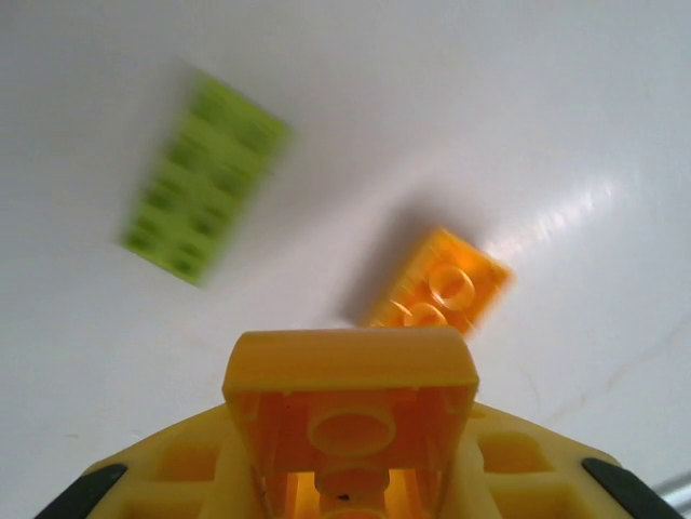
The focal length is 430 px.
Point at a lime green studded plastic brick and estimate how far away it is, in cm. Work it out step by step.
Position in the image: (214, 162)
Edge pixels: (157, 264), (248, 100)
Size in pixels = sqrt((248 - 157)**2 + (264 - 100)**2) = 188 px
Physical size ~ 6.3 cm
Depth = focal length * physical size / size in pixels = 430 * 6.3 / 188 = 14.4 cm
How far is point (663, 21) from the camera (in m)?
0.143
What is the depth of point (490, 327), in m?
0.179
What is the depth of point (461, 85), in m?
0.148
